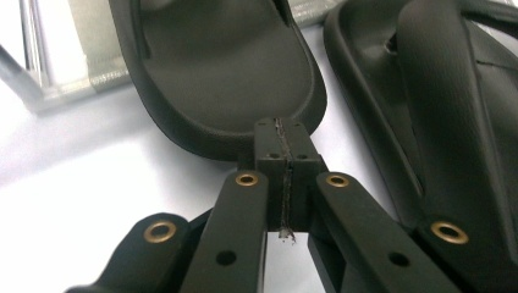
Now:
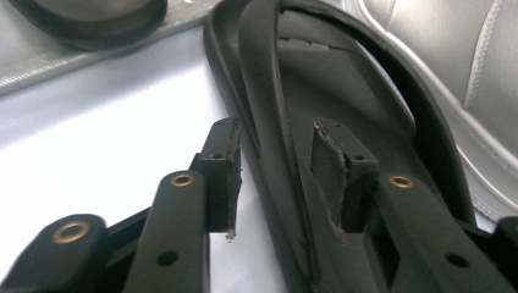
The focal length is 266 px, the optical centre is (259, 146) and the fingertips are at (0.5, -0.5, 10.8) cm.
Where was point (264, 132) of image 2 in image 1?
[436, 173]
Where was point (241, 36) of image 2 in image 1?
[401, 43]
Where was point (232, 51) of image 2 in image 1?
[363, 59]
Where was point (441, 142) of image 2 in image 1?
out of view
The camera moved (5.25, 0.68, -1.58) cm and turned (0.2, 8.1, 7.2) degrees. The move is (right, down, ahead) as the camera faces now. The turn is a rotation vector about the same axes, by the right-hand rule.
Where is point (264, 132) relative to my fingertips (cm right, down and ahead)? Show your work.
Same point in image 1: (436, 173)
Lens distortion: small
Without the rotation = (436, 173) rotated by (-0.2, -8.1, -7.2) degrees = (388, 153)
Parallax in x = 388 - 264 = 124 px
Pixels from centre = 388 - 259 = 129 px
Depth = (focal length × move right - pixels from centre × move ahead) / parallax = (266 × 5.25 - 129 × (-1.58)) / 124 = (1396.5 - (-203.82)) / 124 = 1600.32 / 124 = 12.9 cm
Right of the camera = (x - centre x) × depth / focal length = (264 - 259) × 12.9 / 266 = 0.2 cm
Down from the camera = (y - centre y) × depth / focal length = (132 - 146) × 12.9 / 266 = -0.7 cm
Offset = (right, down, depth) - fingertips = (0.2, -0.7, 12.9) - (0.5, -0.5, 10.8) = (-0.3, -0.2, 2.1) cm
Between the fingers? no
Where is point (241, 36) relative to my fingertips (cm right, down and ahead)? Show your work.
Same point in image 1: (401, 43)
Lens distortion: small
Without the rotation = (401, 43) rotated by (-0.2, -8.1, -7.2) degrees = (343, 36)
Parallax in x = 343 - 241 = 102 px
Pixels from centre = 343 - 259 = 84 px
Depth = (focal length × move right - pixels from centre × move ahead) / parallax = (266 × 5.25 - 84 × (-1.58)) / 102 = (1396.5 - (-132.72)) / 102 = 1529.22 / 102 = 15.0 cm
Right of the camera = (x - centre x) × depth / focal length = (241 - 259) × 15.0 / 266 = -1.0 cm
Down from the camera = (y - centre y) × depth / focal length = (36 - 146) × 15.0 / 266 = -6.2 cm
Offset = (right, down, depth) - fingertips = (-1.0, -6.2, 15.0) - (0.5, -0.5, 10.8) = (-1.5, -5.7, 4.2) cm
Between the fingers? no
